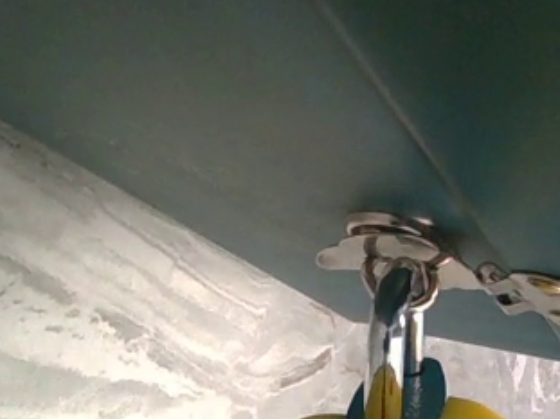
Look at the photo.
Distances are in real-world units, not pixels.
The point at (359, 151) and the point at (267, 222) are 40 millimeters apart.
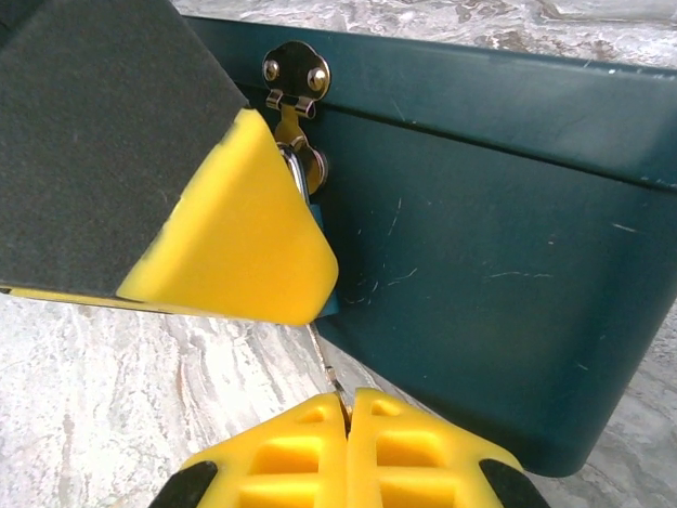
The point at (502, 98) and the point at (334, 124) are 37 millimeters apart.
